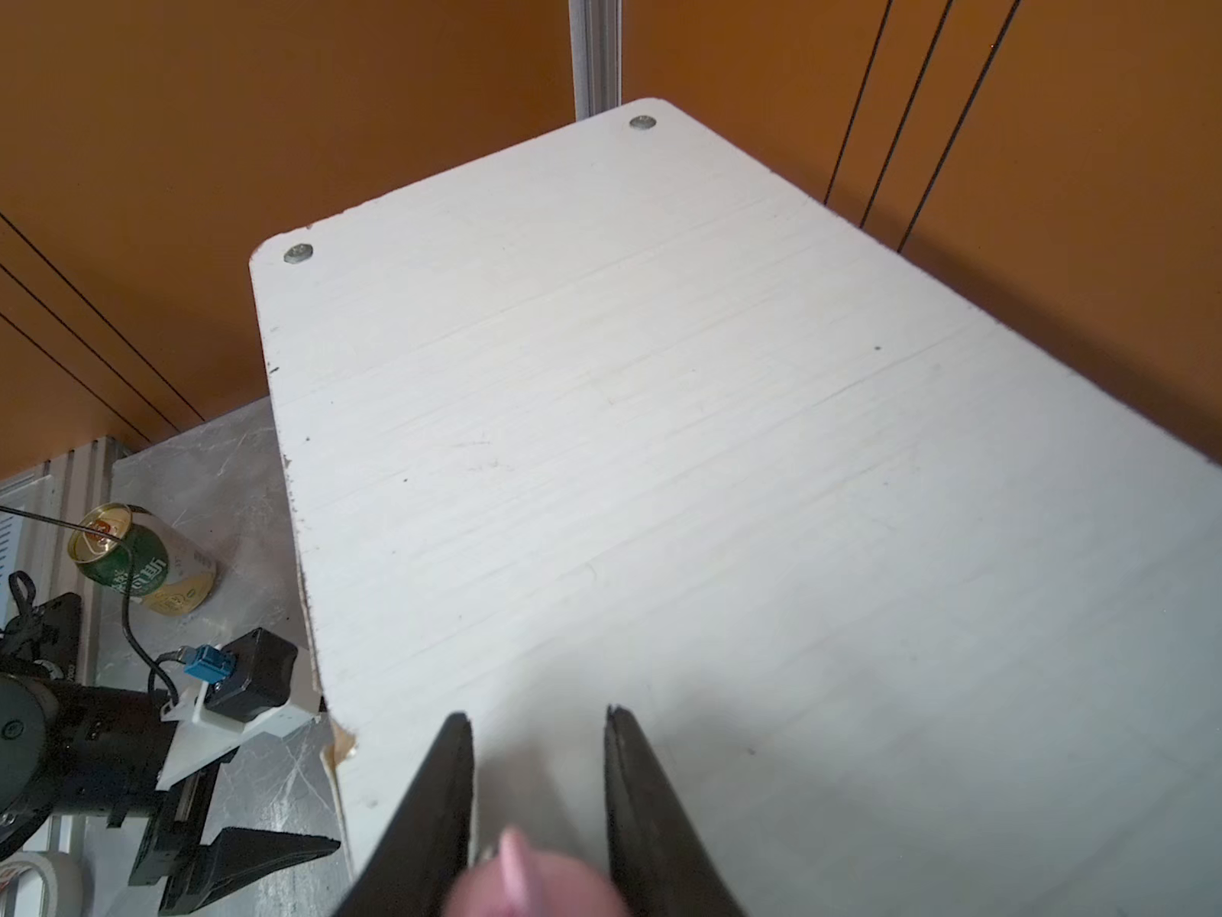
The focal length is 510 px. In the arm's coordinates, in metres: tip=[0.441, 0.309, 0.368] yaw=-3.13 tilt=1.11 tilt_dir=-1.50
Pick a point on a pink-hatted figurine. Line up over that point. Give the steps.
Pink-hatted figurine: pixel (520, 868)
Going straight down, the gripper lands at: (545, 747)
Error right in the image: about 0.001 m
Error up in the image: about -0.017 m
Image right, in the arm's axes = (cos(yaw), sin(yaw)) = (cos(-3.13), sin(-3.13)) = (-1.000, -0.012)
Image up, in the arm's axes = (-sin(yaw), cos(yaw)) = (0.012, -1.000)
Move = error right * image right + error up * image up = 0.001 * (-1.000, -0.012) + (-0.017) * (0.012, -1.000) = (-0.001, 0.017) m
Goal = tip + move = (0.441, 0.309) + (-0.001, 0.017) = (0.440, 0.326) m
Length of the move = sqrt((-0.001)^2 + 0.017^2) = 0.017 m
Lined up to begin with (within 0.02 m)? 0.017 < 0.02, so yes
